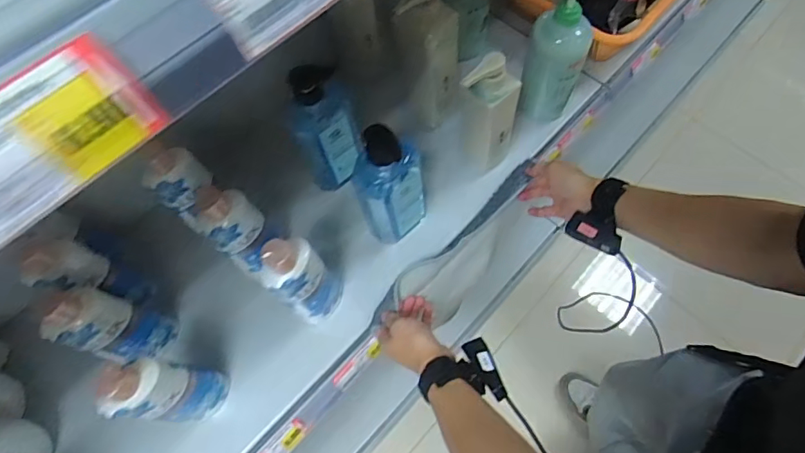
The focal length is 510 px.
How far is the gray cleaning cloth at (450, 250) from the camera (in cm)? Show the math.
Endpoints: (372, 317), (528, 173)
Real size ≈ 32.7 cm
Apparent size = sqrt((528 - 372)^2 + (317 - 173)^2) = 212 px
Distance from the camera = focal length * real size / apparent size = 510 * 32.7 / 212 = 78.7 cm
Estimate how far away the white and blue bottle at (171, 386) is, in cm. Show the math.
Endpoints: (97, 387), (228, 393)
Real size ≈ 14.4 cm
Apparent size = sqrt((228 - 97)^2 + (393 - 387)^2) = 131 px
Distance from the camera = focal length * real size / apparent size = 510 * 14.4 / 131 = 56.1 cm
